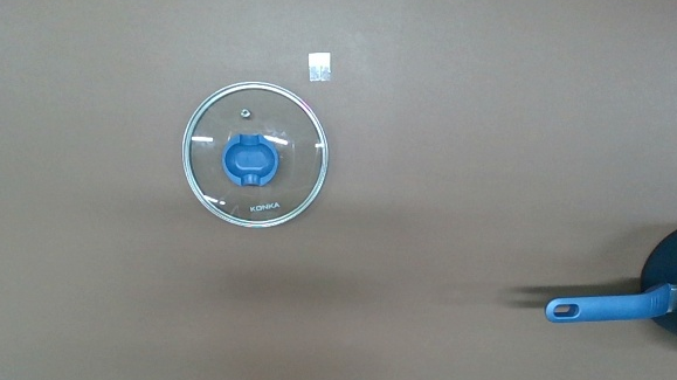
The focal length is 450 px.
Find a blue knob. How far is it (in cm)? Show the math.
Location: (250, 154)
Edge pixels: (222, 160), (278, 160)
Span in the image = 278 − 222 = 56 px
True span ≈ 6.0 cm
Distance from the camera = focal length × true span ÷ span in the image = 450 × 6.0 ÷ 56 = 48.2 cm
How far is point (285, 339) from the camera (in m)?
0.599
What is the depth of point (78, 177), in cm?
54.2
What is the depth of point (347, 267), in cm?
57.7
